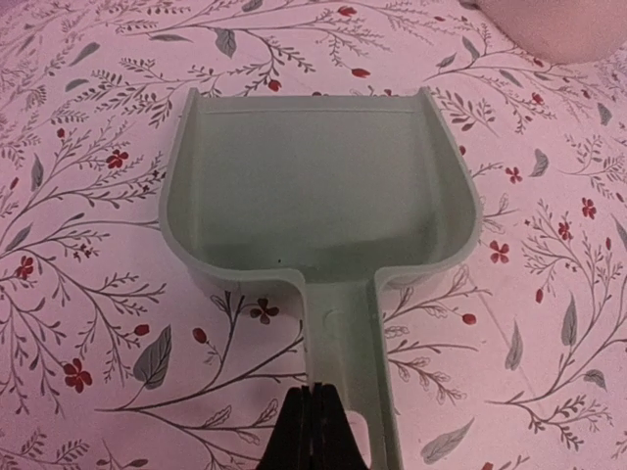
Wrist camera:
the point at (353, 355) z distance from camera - 0.104 m
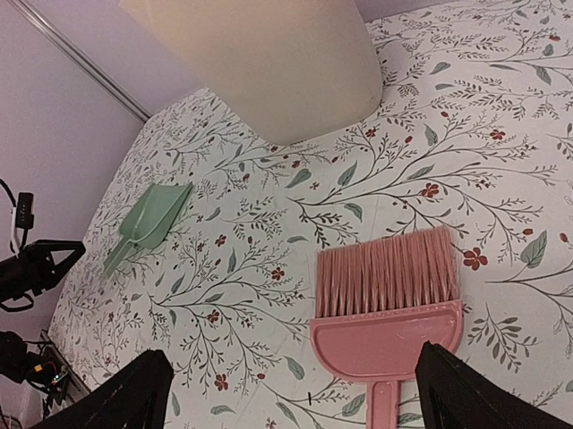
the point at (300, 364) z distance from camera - 0.232 m
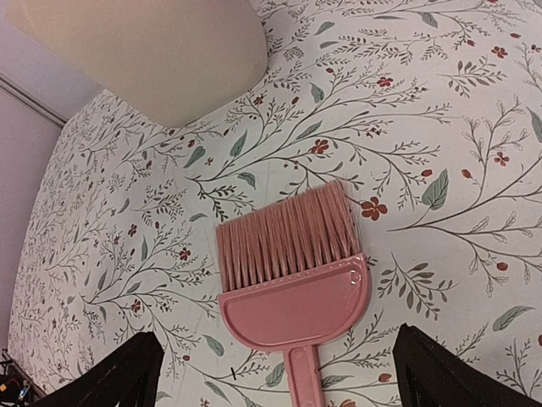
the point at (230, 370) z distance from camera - 0.202 m
